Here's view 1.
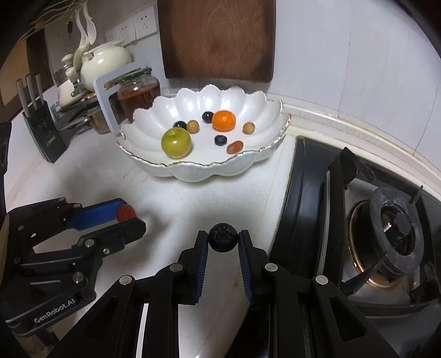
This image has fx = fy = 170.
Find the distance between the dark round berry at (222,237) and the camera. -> 4.6 inches
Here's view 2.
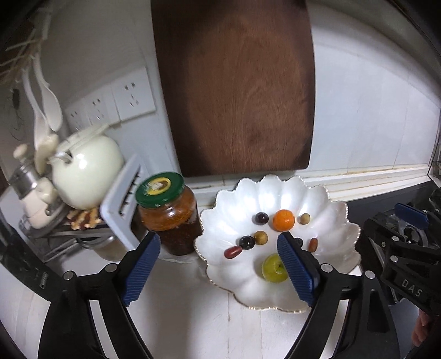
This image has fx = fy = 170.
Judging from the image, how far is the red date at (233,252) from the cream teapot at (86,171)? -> 11.1 inches
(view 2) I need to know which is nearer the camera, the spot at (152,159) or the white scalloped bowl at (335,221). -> the white scalloped bowl at (335,221)
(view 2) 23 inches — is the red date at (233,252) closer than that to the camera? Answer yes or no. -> yes
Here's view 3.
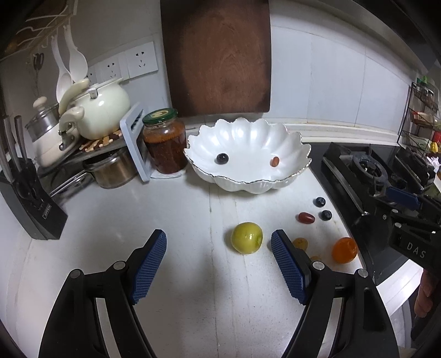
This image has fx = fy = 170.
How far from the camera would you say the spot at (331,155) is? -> 14.0 inches
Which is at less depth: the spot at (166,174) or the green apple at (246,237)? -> the green apple at (246,237)
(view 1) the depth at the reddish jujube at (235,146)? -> 10.1 inches
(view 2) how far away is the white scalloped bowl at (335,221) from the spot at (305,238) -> 2.8 inches
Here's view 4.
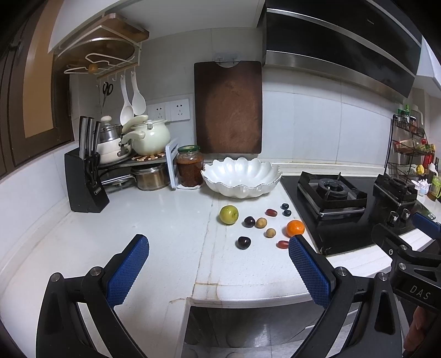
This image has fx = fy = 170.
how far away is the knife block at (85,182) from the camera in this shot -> 17.0 inches
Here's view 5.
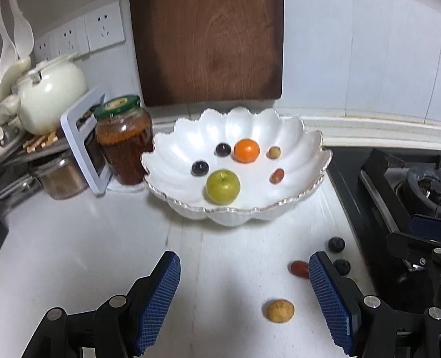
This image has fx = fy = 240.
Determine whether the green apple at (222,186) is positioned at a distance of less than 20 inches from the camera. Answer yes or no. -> yes
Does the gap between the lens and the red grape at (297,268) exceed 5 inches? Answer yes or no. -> yes
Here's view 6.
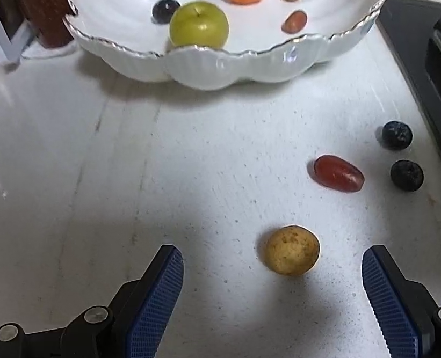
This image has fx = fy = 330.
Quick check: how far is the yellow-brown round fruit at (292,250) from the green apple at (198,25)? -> 6.8 inches
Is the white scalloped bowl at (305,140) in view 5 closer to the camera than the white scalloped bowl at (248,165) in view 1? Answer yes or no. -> no
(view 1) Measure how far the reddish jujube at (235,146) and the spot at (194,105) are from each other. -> 6.7 inches
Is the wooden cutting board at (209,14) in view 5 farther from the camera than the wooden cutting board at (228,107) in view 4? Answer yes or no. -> no
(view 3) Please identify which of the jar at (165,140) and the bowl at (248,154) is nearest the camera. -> the jar
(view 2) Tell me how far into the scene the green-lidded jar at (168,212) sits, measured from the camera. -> 9.4 inches
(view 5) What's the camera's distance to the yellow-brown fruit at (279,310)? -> 7.7 inches
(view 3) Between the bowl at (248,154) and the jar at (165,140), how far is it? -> 8.3 inches
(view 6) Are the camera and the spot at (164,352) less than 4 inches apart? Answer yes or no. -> no
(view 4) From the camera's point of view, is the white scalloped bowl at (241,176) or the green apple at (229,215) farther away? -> the white scalloped bowl
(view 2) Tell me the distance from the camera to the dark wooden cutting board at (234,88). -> 9.4 inches
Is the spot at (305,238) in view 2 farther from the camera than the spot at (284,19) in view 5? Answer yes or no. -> no
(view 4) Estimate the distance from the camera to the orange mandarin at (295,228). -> 13.8 inches
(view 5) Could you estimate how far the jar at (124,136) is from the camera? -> 13.5 inches
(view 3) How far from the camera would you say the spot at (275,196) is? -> 12.9 inches
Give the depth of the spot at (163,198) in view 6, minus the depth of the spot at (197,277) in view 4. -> -3.2 inches
